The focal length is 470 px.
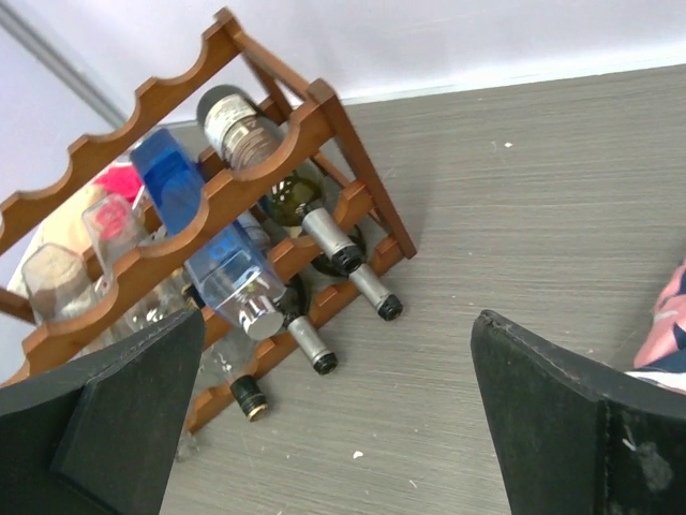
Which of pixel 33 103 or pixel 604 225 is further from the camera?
pixel 33 103

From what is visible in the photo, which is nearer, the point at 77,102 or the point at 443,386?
the point at 443,386

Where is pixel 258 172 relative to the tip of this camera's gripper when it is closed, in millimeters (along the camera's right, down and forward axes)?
(-66, -90, 234)

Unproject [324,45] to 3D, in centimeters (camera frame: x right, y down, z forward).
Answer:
(-2.8, -31.8, 69.8)

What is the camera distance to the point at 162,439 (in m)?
0.118

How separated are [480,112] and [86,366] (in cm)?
63.8

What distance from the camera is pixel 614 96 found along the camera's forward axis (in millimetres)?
574

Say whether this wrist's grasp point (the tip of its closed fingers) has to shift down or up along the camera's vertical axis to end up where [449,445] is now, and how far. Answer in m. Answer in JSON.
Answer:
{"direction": "down", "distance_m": 0.167}

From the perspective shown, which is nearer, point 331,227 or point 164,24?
point 331,227

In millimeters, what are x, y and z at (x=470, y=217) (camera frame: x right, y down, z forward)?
(156, -49, 570)

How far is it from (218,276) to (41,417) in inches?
13.61

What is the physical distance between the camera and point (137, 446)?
4.09 inches

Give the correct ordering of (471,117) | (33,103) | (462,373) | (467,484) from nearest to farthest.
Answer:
(467,484), (462,373), (471,117), (33,103)

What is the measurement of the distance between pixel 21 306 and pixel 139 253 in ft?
0.987

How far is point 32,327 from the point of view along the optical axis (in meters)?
0.823

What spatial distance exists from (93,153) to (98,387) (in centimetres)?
48.6

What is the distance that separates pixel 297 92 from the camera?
0.421m

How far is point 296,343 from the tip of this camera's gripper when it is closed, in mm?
428

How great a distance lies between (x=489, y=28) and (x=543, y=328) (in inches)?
15.72

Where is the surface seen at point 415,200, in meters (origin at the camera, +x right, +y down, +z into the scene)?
(0.096, -0.075, 0.614)

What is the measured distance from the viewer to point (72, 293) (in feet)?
1.831

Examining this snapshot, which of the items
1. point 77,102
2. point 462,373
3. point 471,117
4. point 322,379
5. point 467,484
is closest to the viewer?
point 467,484

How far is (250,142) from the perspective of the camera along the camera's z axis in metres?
0.486

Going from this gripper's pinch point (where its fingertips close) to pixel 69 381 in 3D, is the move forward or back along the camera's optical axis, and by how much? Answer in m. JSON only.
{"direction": "back", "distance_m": 0.062}

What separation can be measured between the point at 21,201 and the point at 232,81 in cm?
42.8

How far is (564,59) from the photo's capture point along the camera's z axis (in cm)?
61.8

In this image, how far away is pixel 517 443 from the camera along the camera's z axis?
111 millimetres
